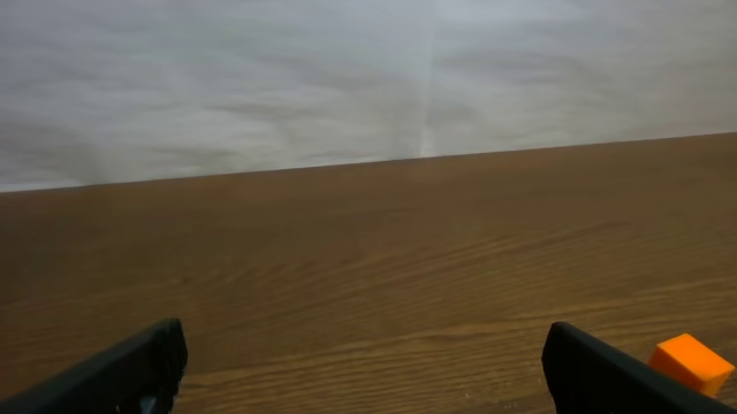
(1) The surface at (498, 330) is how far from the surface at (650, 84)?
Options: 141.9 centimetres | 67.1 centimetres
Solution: 67.1 centimetres
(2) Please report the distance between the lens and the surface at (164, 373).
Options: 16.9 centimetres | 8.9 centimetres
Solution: 8.9 centimetres
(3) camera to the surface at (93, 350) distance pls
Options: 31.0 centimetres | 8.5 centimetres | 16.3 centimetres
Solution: 31.0 centimetres
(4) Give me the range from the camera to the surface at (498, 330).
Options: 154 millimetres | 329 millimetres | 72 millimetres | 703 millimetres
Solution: 329 millimetres
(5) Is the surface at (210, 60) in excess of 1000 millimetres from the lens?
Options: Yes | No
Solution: No
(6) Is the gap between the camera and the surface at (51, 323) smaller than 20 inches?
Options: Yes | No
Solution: Yes
